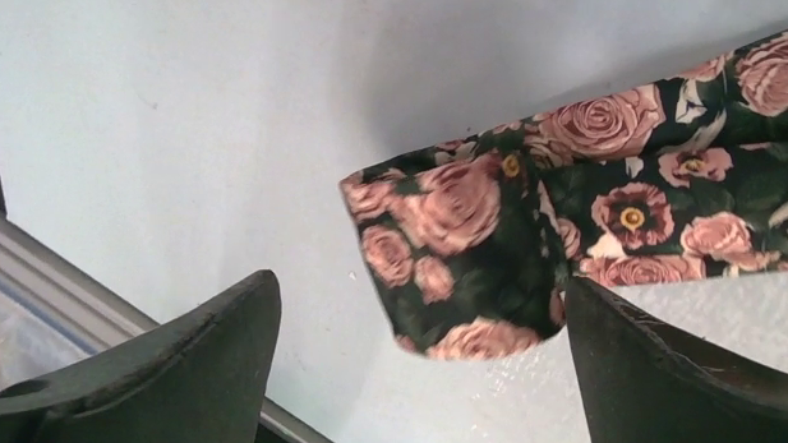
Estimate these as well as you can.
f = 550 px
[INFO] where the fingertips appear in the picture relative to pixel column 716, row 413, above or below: above
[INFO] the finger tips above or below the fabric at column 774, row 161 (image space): below
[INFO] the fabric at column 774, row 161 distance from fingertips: 10.2cm
